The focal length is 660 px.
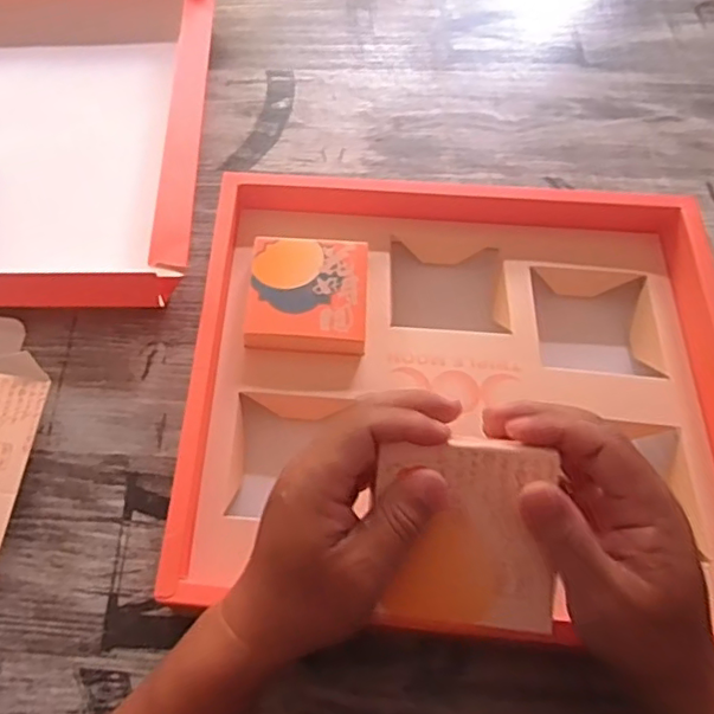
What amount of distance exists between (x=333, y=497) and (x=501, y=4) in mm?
631

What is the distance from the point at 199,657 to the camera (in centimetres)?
32.2

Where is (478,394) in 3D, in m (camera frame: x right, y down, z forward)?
(0.079, 0.024, 0.475)

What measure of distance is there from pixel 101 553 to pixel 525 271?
0.370m

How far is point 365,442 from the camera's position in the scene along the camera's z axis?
323 mm

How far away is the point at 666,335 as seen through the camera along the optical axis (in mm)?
523

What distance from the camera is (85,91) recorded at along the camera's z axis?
2.071 ft

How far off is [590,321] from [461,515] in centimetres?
27.7

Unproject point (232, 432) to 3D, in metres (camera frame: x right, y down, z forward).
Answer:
(-0.088, 0.051, 0.455)

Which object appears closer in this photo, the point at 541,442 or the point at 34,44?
the point at 541,442

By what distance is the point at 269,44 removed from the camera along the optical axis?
0.676m

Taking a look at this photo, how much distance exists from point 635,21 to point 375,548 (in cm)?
66.2

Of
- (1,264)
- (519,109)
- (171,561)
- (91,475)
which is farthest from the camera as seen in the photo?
(519,109)

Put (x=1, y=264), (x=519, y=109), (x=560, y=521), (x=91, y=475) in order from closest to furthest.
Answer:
(x=560, y=521)
(x=91, y=475)
(x=1, y=264)
(x=519, y=109)

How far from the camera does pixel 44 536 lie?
43.5 cm

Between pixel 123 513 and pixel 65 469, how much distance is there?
0.055m

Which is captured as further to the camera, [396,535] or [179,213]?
[179,213]

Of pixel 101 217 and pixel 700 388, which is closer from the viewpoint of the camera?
pixel 700 388

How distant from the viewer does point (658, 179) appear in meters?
0.633

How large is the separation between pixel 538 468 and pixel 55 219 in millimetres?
461

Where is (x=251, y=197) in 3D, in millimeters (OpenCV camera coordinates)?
(-86, -128, 515)

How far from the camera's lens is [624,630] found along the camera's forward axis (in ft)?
1.062

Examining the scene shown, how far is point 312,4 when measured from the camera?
0.712 m
